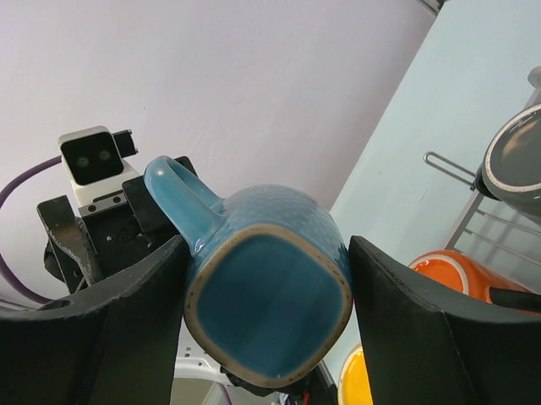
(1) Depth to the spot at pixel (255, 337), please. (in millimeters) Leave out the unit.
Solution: 106
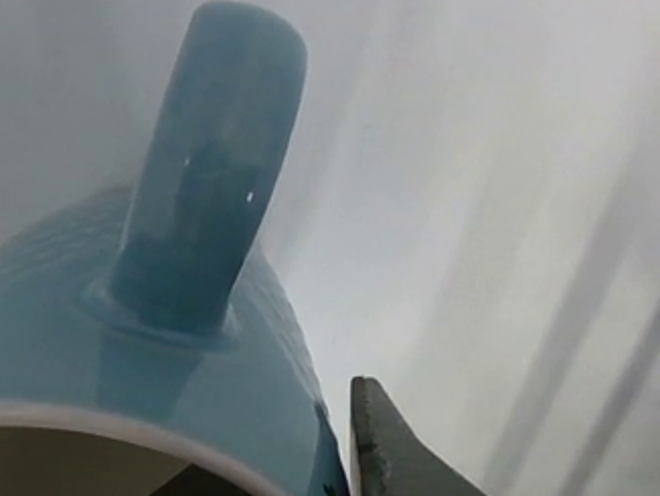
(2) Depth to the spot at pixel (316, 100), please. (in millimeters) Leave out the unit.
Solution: 177
